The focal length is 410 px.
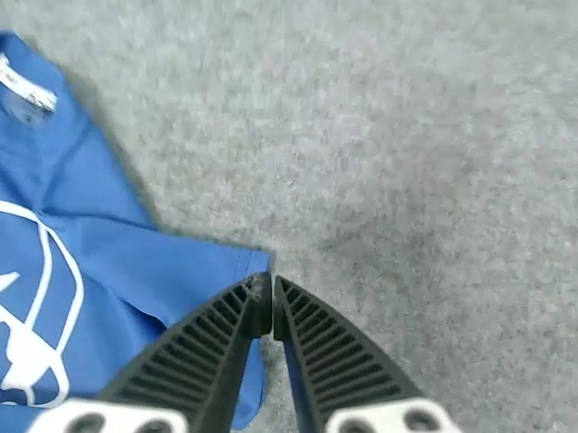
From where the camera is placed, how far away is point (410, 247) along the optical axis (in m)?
0.242

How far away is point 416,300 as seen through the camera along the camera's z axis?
0.233 m

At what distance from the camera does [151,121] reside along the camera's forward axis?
0.250m

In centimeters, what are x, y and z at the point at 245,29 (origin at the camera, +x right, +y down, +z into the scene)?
(-3.5, -12.6, 27.5)

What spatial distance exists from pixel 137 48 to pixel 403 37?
17.8 cm

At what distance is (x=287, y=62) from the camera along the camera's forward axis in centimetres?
27.0

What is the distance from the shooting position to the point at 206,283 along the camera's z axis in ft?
0.723

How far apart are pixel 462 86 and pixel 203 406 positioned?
267 mm

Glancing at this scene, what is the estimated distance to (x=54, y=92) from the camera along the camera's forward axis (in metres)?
0.249

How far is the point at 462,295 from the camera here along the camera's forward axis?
236mm

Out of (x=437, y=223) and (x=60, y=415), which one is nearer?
(x=60, y=415)

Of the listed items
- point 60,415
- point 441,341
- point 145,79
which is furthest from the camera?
point 145,79

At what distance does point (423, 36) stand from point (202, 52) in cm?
15.2

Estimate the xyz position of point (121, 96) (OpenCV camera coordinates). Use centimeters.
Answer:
(-10.9, -7.5, 25.3)

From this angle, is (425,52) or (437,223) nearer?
(437,223)

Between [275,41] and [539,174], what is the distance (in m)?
0.194

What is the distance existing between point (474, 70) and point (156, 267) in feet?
0.796

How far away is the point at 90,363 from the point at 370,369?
0.570ft

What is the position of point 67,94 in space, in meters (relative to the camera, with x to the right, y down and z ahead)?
(-0.140, -0.075, 0.248)

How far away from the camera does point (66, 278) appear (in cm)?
21.9

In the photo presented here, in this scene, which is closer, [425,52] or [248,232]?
[248,232]

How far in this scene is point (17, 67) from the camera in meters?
0.253

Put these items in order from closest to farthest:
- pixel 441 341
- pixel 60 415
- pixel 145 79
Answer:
pixel 60 415
pixel 441 341
pixel 145 79
